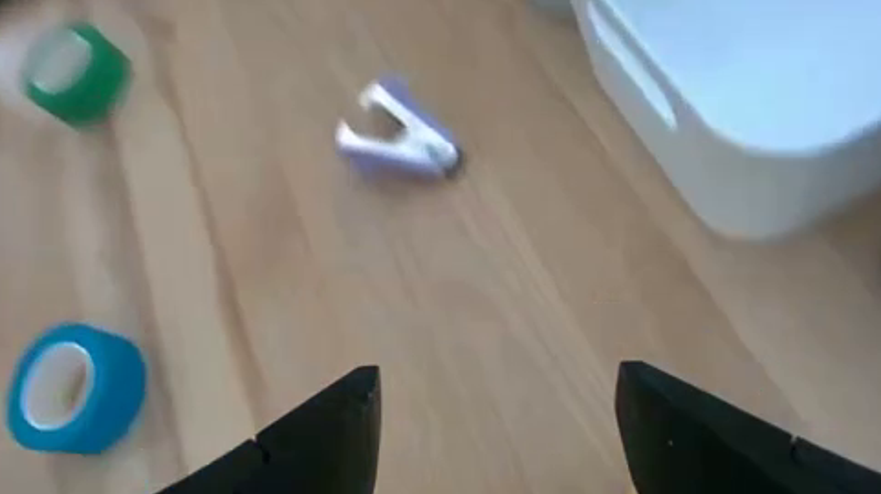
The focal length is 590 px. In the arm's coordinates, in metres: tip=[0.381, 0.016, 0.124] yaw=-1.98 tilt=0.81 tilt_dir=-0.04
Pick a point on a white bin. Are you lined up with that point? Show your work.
White bin: at (786, 61)
Spot straight below the gripper: (587, 452)
Error right in the picture ≈ 0.096 m
Error up in the picture ≈ 0.154 m
Picture right, in the arm's axes = (cos(yaw), sin(yaw)) = (cos(-1.98), sin(-1.98)) = (-0.398, -0.917)
Picture up, in the arm's axes = (-sin(yaw), cos(yaw)) = (0.917, -0.398)
Move = error right × picture right + error up × picture up = 0.096 × (-0.398, -0.917) + 0.154 × (0.917, -0.398) = (0.103, -0.149) m
Goal = tip + move = (0.381, 0.016) + (0.103, -0.149) = (0.484, -0.133) m
Length of the move = √(0.103² + (-0.149)²) = 0.181 m
Lined up (within 0.02 m)? 0.181 ≥ 0.02, so no
